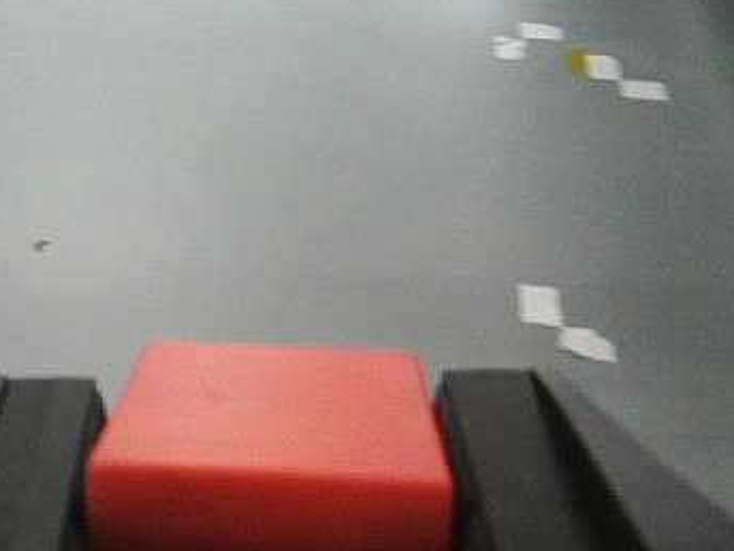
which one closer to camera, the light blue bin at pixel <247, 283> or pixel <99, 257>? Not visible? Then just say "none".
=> none
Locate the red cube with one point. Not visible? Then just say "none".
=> <269, 500>
